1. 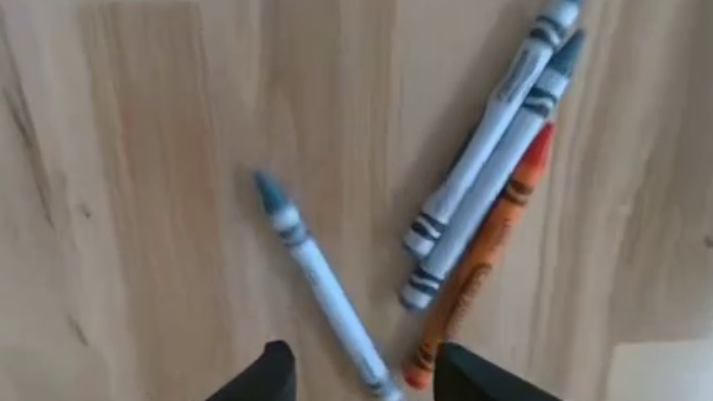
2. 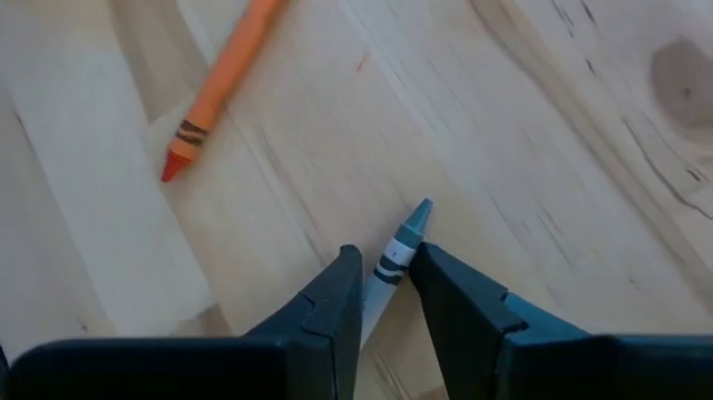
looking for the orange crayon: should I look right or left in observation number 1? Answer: Right
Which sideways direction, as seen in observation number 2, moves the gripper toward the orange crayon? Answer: Left
